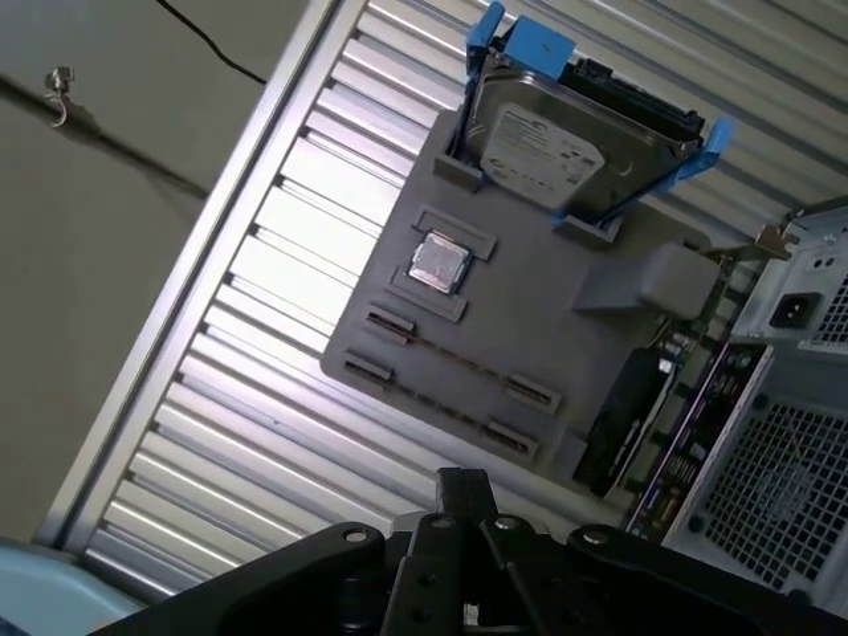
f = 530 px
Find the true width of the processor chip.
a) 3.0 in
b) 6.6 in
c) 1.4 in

c

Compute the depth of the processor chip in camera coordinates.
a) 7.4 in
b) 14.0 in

b

